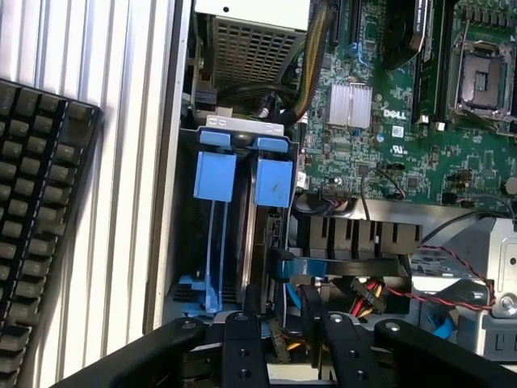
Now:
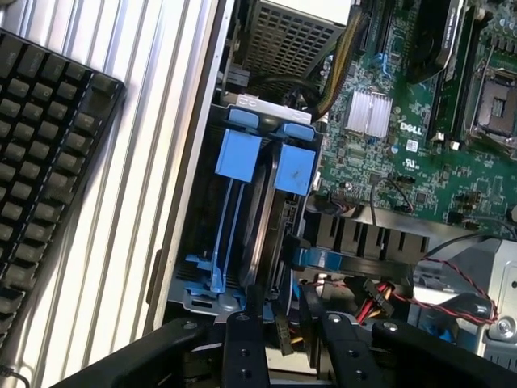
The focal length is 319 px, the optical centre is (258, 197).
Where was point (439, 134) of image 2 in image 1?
[423, 117]
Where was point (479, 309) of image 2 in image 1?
[476, 296]
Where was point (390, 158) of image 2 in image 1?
[377, 147]
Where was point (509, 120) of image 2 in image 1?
[493, 93]
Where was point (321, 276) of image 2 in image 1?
[317, 278]
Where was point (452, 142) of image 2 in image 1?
[437, 123]
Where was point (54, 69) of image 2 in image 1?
[27, 104]
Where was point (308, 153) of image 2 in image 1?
[285, 164]
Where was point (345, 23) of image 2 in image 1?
[305, 27]
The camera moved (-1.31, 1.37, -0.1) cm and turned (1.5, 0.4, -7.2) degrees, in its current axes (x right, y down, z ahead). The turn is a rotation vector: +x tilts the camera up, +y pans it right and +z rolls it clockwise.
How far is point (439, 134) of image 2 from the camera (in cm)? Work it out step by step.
In image 1: (423, 117)
Lens distortion: small
Corrected for the turn = (423, 117) rotated by (-1.5, -0.4, 7.2) degrees = (427, 147)
Shift in y = 147 - 134 = 13 px
Pixels from centre = 147 - 197 = -50 px
Depth = (focal length × move down - pixels from centre × move ahead) / shift = (319 × 1.37 - (-50) × (-0.1)) / 13 = (437.03 - 5) / 13 = 432.03 / 13 = 33.2 cm
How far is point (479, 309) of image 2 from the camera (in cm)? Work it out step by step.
In image 1: (476, 296)
Lens distortion: small
Corrected for the turn = (476, 296) rotated by (-1.5, -0.4, 7.2) degrees = (460, 331)
Shift in y = 331 - 309 = 22 px
Pixels from centre = 331 - 197 = 134 px
Depth = (focal length × move down - pixels from centre × move ahead) / shift = (319 × 1.37 - 134 × (-0.1)) / 22 = (437.03 - (-13.4)) / 22 = 450.43 / 22 = 20.5 cm
